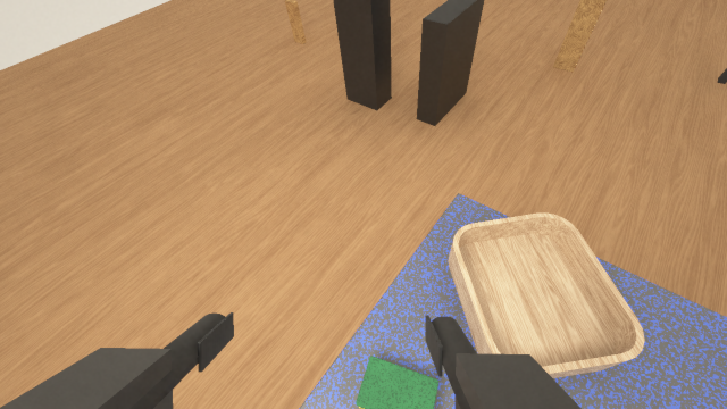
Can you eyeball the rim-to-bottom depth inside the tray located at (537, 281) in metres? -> 0.05 m.
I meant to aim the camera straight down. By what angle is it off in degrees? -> 38°.
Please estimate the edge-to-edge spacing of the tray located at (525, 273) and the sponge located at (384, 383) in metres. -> 0.08 m.
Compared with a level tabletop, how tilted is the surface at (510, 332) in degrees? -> 0°.
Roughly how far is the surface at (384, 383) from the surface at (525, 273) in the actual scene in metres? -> 0.30 m.
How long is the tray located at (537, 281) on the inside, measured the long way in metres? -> 0.22 m.
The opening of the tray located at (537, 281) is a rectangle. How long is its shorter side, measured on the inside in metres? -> 0.19 m.
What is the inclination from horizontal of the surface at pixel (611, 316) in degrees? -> 90°.
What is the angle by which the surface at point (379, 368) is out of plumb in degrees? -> 90°.
